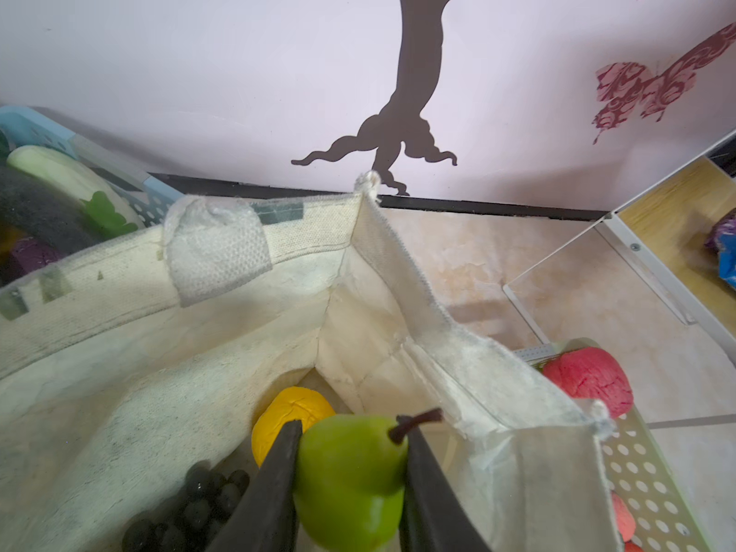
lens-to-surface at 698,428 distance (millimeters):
460
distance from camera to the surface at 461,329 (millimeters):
109
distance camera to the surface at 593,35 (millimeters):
363
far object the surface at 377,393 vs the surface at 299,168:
surface at 299,168
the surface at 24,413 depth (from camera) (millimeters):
104
